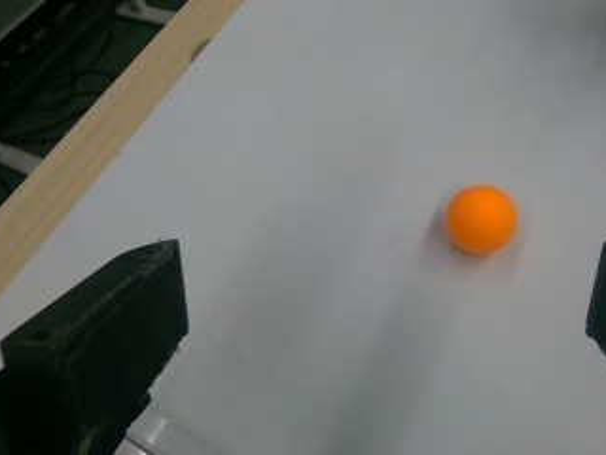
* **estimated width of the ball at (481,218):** 0.04 meters
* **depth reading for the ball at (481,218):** 0.23 meters
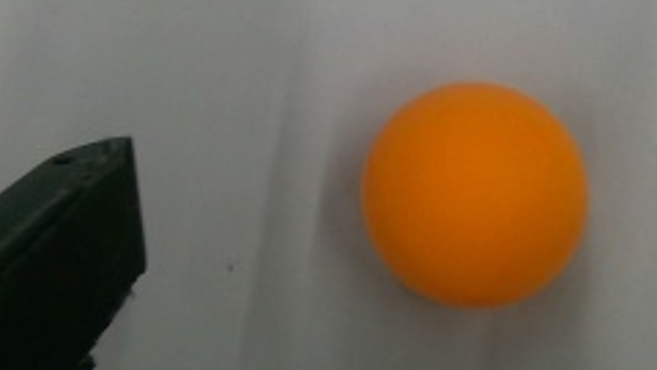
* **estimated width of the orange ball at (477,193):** 0.04 meters
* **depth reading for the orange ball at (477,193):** 0.09 meters
